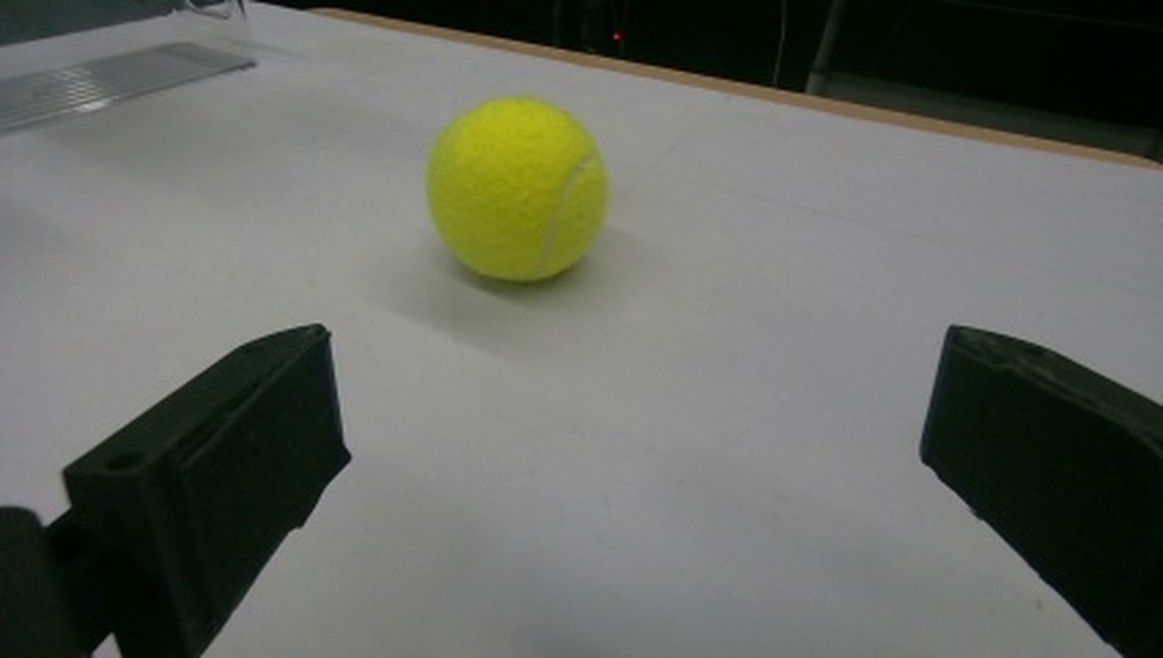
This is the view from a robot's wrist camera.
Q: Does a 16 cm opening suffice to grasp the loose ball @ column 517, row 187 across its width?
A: yes
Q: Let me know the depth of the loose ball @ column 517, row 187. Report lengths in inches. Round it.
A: 8 in from the camera.
